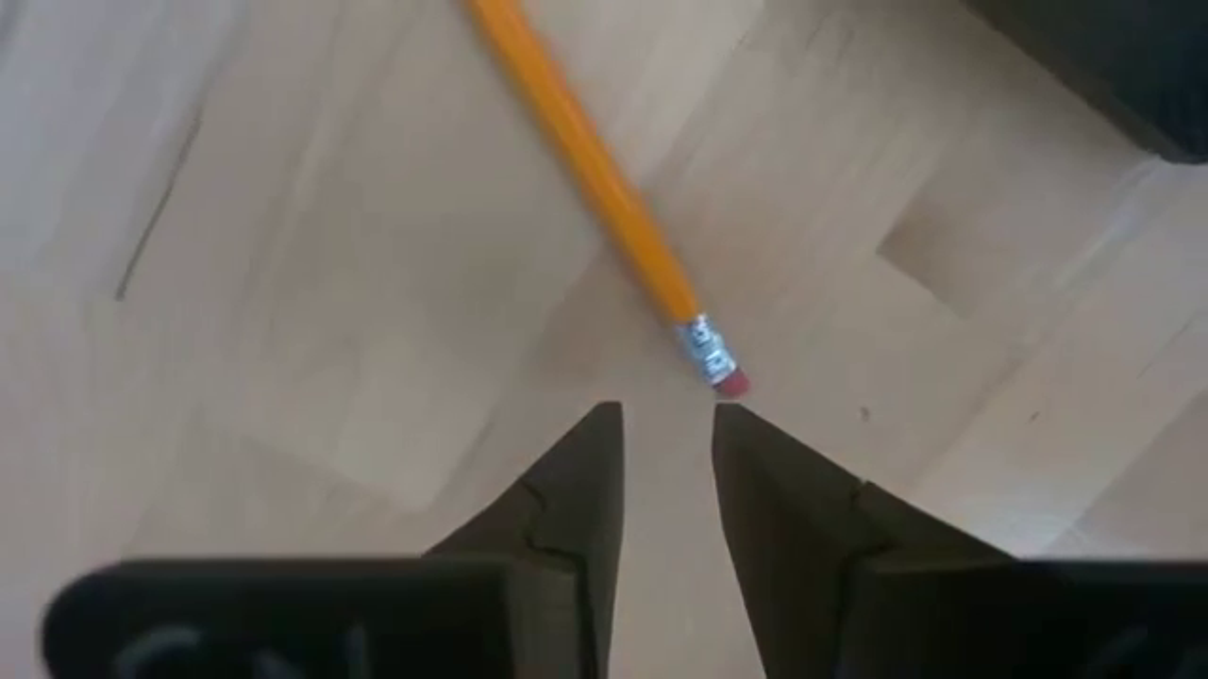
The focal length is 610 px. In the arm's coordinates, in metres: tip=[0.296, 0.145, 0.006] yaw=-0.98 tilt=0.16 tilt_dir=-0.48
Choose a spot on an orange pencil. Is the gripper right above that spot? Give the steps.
Orange pencil: pixel (587, 159)
Where the gripper would land: (643, 406)
Error right in the image: about -0.012 m
Error up in the image: about 0.048 m
Image right, in the arm's axes = (cos(yaw), sin(yaw)) = (cos(-0.98), sin(-0.98)) = (0.557, -0.830)
Image up, in the arm's axes = (-sin(yaw), cos(yaw)) = (0.830, 0.557)
Move = error right * image right + error up * image up = -0.012 * (0.557, -0.830) + 0.048 * (0.830, 0.557) = (0.033, 0.037) m
New position = tip + move = (0.296, 0.145) + (0.033, 0.037) = (0.329, 0.182) m
Length of the move = sqrt(0.033^2 + 0.037^2) = 0.050 m
Lined up (within 0.02 m)? 0.050 >= 0.02, so no
